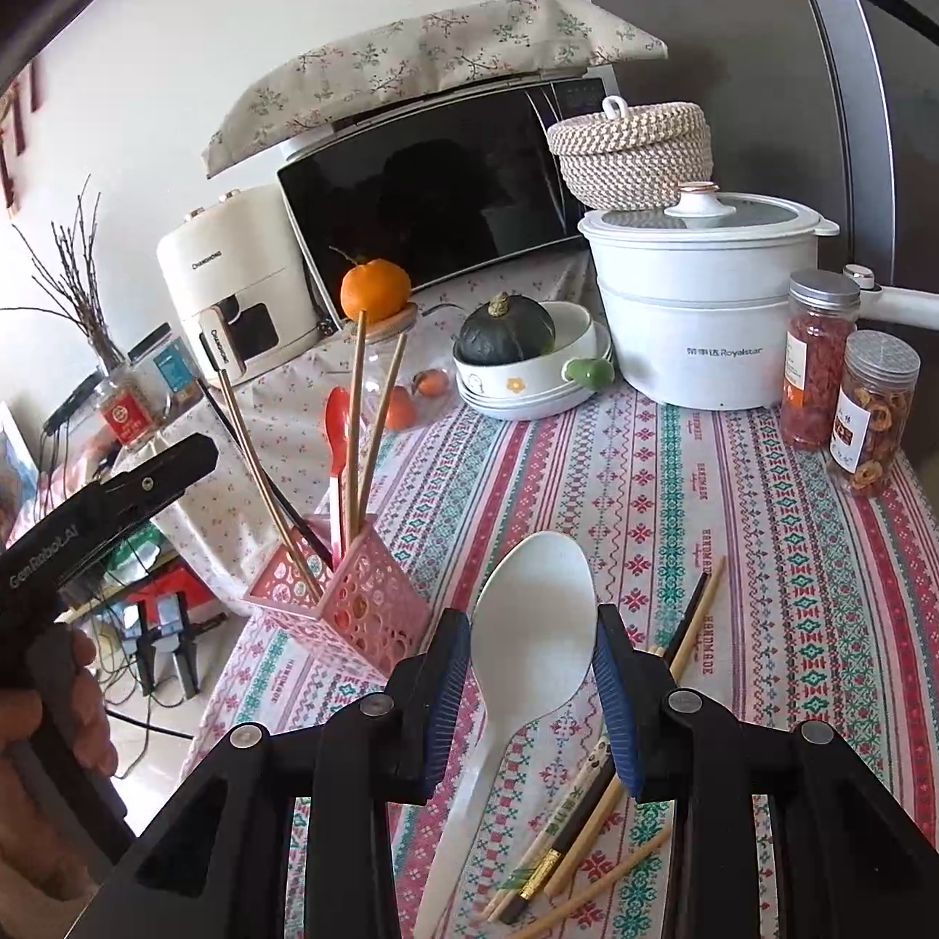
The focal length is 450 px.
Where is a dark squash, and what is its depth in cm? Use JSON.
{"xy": [511, 330], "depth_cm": 40.4}
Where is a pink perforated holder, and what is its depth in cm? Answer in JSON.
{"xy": [369, 622], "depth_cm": 25.3}
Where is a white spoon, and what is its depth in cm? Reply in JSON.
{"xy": [535, 615], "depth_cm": 11.8}
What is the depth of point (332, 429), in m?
0.245
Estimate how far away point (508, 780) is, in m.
0.217
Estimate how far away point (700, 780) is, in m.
0.055
